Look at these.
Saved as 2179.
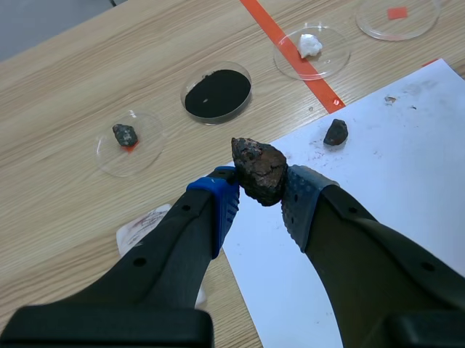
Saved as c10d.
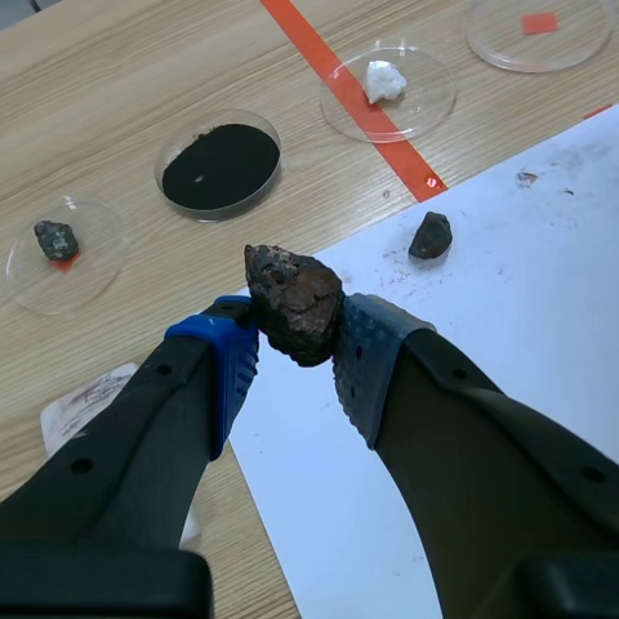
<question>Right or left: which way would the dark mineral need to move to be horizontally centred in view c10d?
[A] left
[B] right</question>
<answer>B</answer>
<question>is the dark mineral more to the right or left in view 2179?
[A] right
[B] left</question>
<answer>A</answer>
